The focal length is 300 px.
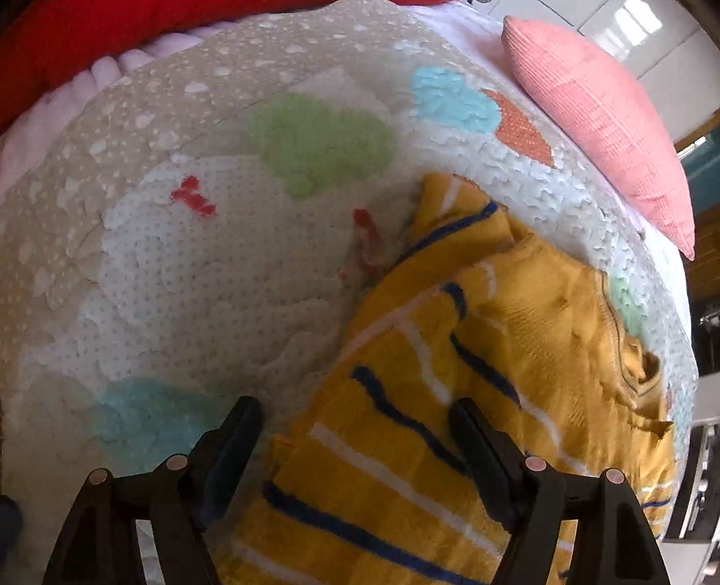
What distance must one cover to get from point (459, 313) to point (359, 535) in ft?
0.272

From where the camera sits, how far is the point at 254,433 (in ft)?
0.285

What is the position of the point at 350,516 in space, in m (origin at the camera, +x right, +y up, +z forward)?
(-0.003, -0.067, 0.073)

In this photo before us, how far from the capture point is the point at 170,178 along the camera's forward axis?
0.107 m

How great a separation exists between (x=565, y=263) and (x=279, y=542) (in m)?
0.199

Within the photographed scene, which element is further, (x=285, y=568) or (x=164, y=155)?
(x=164, y=155)

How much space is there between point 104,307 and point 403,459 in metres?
0.119

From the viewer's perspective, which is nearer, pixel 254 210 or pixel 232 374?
pixel 232 374

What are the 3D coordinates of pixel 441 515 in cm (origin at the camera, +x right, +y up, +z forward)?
(2.8, -7.3, 7.7)

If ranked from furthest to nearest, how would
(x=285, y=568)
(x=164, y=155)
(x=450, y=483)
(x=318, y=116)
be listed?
(x=318, y=116)
(x=164, y=155)
(x=450, y=483)
(x=285, y=568)

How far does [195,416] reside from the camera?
8.5cm

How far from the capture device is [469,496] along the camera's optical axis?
8.2 centimetres

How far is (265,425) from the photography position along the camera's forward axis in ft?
0.308

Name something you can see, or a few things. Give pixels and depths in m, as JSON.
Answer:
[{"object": "quilted bed cover", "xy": [189, 276], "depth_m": 0.099}, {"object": "small yellow garment", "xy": [508, 325], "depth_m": 0.112}]

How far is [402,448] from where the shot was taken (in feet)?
0.278

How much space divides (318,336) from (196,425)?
0.055m

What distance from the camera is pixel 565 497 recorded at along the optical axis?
0.158 feet

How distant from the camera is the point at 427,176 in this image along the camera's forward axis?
5.81 inches
